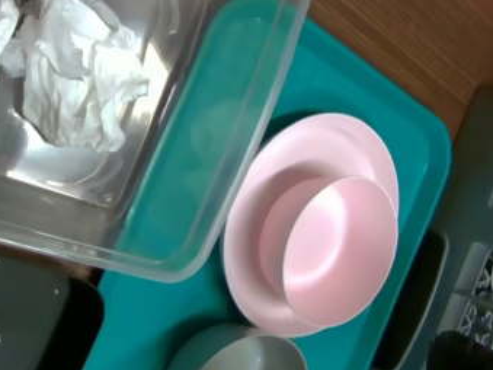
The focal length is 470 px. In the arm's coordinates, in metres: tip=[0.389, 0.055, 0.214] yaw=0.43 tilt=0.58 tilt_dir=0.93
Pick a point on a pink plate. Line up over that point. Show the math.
Pink plate: at (329, 146)
Where the gripper would land: (20, 175)
Gap right in the image ≈ 0.241 m
Gap up in the image ≈ 0.006 m
Image right, in the arm's axes = (cos(yaw), sin(yaw)) = (cos(0.43), sin(0.43)) = (0.909, 0.417)
Image up, in the arm's axes = (-sin(yaw), cos(yaw)) = (-0.417, 0.909)
Move = gap right × image right + gap up × image up = 0.241 × (0.909, 0.417) + 0.006 × (-0.417, 0.909) = (0.217, 0.106) m
Target = tip + move = (0.389, 0.055) + (0.217, 0.106) = (0.606, 0.161) m
Length of the move = √(0.217² + 0.106²) = 0.242 m
Lined up to begin with (within 0.02 m)? 0.242 ≥ 0.02, so no
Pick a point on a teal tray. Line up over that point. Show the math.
Teal tray: at (159, 312)
Where the gripper would land: (20, 175)
Gap right in the image ≈ 0.090 m
Gap up in the image ≈ -0.109 m
Image right, in the arm's axes = (cos(yaw), sin(yaw)) = (cos(0.43), sin(0.43)) = (0.909, 0.417)
Image up, in the arm's axes = (-sin(yaw), cos(yaw)) = (-0.417, 0.909)
Move = gap right × image right + gap up × image up = 0.090 × (0.909, 0.417) + (-0.109) × (-0.417, 0.909) = (0.127, -0.062) m
Target = tip + move = (0.389, 0.055) + (0.127, -0.062) = (0.516, -0.007) m
Length of the move = √(0.127² + (-0.062)²) = 0.141 m
Lined up to begin with (within 0.02 m)? 0.141 ≥ 0.02, so no
